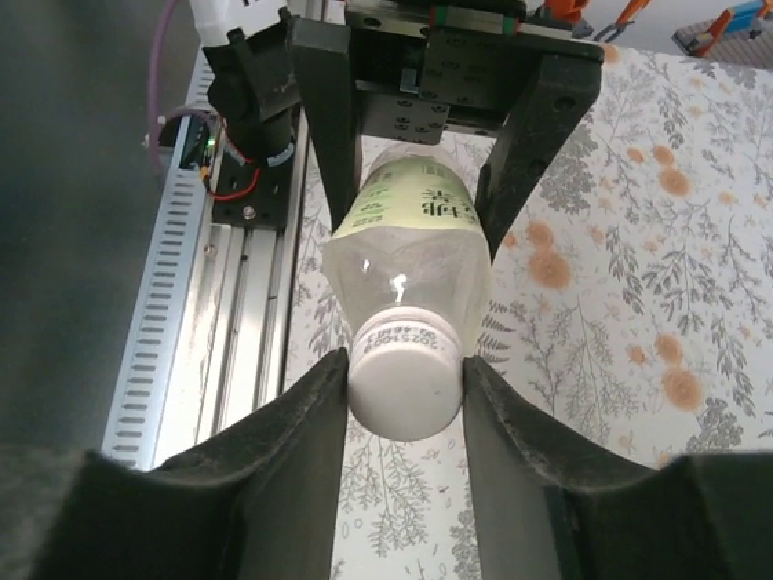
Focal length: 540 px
**What is the distance between the camera and the white cap near (405, 361) in millimeters?**
132 mm

**Can you estimate how wide the white cap near (405, 361) actually is in millimeters?**
28 mm

